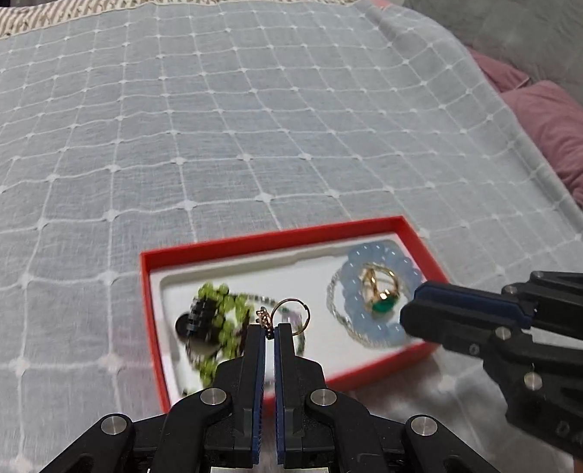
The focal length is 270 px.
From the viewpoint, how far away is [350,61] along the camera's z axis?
1.898 ft

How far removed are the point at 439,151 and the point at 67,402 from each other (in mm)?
528

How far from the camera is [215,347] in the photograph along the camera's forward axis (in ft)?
0.475

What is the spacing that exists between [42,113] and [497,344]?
603mm

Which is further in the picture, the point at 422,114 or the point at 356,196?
the point at 422,114

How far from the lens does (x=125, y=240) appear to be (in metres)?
0.231

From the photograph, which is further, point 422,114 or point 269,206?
point 422,114

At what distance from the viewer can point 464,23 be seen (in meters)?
0.891

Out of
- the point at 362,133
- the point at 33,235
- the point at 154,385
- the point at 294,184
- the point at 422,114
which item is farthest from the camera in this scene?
the point at 422,114

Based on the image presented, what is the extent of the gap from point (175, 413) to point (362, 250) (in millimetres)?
162

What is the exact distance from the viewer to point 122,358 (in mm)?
167

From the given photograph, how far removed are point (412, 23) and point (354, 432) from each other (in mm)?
806

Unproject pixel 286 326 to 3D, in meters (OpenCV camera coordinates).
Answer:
(-0.002, 0.035, 0.119)

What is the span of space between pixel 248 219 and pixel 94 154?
0.682 ft

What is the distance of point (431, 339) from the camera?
12.5 cm

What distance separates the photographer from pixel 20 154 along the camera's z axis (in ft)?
0.954

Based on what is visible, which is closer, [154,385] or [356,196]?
[154,385]

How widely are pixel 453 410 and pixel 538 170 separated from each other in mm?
467

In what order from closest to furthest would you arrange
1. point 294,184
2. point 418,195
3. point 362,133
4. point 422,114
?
1. point 294,184
2. point 418,195
3. point 362,133
4. point 422,114

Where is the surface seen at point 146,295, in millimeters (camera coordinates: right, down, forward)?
(-73, 30, 146)

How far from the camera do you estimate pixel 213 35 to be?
1.776 ft

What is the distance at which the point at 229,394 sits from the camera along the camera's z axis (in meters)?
0.078

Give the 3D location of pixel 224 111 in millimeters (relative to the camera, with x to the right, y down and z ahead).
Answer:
(-94, -180, 423)
